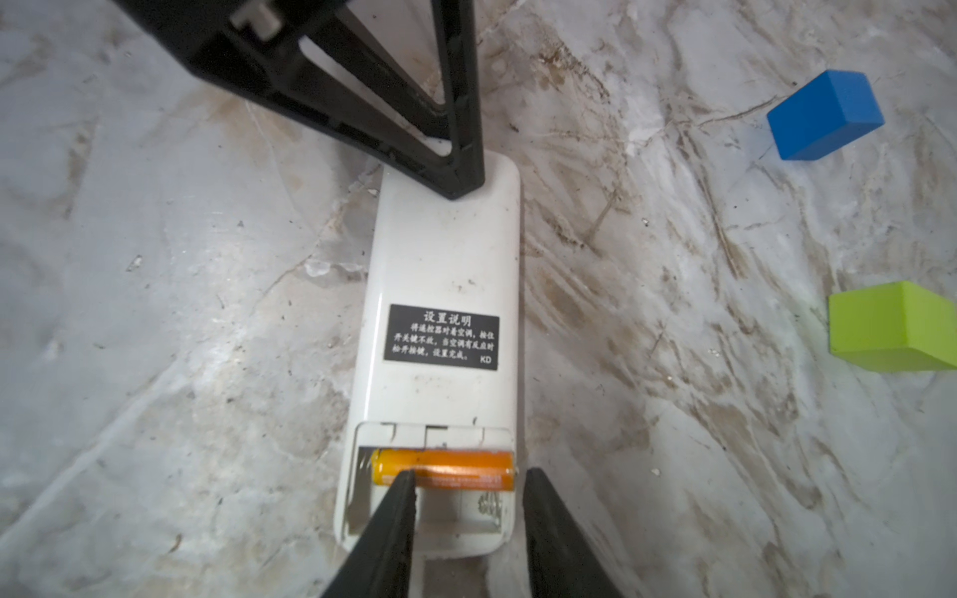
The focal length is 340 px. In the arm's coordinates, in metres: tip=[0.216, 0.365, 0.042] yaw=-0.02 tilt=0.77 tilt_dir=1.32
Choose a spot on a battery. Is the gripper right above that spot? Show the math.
Battery: pixel (450, 470)
Spot straight below the gripper: (464, 485)
Error right in the image ≈ -0.004 m
Error up in the image ≈ 0.004 m
Image right, in the arm's axes = (cos(yaw), sin(yaw)) = (cos(-0.02), sin(-0.02)) = (1.000, -0.020)
Image up, in the arm's axes = (-sin(yaw), cos(yaw)) = (0.020, 1.000)
Move = error right × image right + error up × image up = -0.004 × (1.000, -0.020) + 0.004 × (0.020, 1.000) = (-0.004, 0.004) m
Goal = tip + move = (0.216, 0.365) + (-0.004, 0.004) = (0.212, 0.369) m
Distance to move = √((-0.004)² + 0.004²) = 0.006 m
Lined up (within 0.02 m)? 0.006 < 0.02, so yes
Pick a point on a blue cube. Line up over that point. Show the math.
Blue cube: pixel (832, 110)
Spot straight below the gripper: (464, 485)
Error right in the image ≈ 0.188 m
Error up in the image ≈ 0.153 m
Image right, in the arm's axes = (cos(yaw), sin(yaw)) = (cos(-0.02), sin(-0.02)) = (1.000, -0.020)
Image up, in the arm's axes = (-sin(yaw), cos(yaw)) = (0.020, 1.000)
Move = error right × image right + error up × image up = 0.188 × (1.000, -0.020) + 0.153 × (0.020, 1.000) = (0.191, 0.149) m
Goal = tip + move = (0.216, 0.365) + (0.191, 0.149) = (0.407, 0.514) m
Distance to move = √(0.191² + 0.149²) = 0.242 m
Lined up before moving (within 0.02 m)? 0.242 ≥ 0.02, so no
